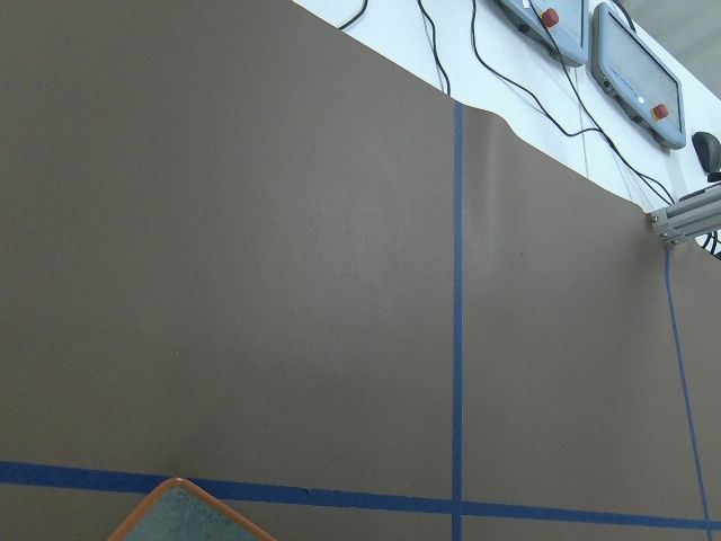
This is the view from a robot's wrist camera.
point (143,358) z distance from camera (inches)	12.2
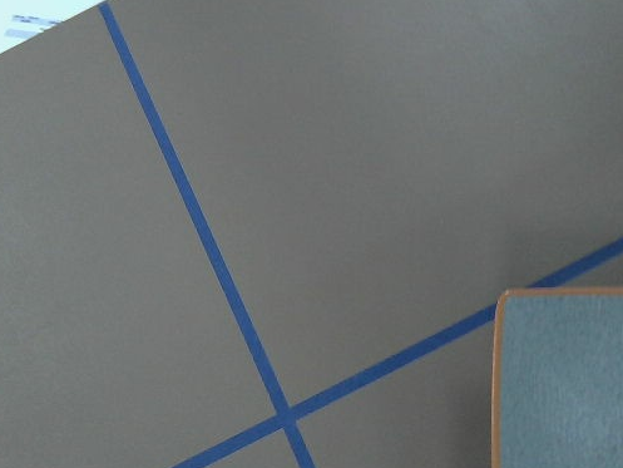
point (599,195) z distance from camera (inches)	17.3
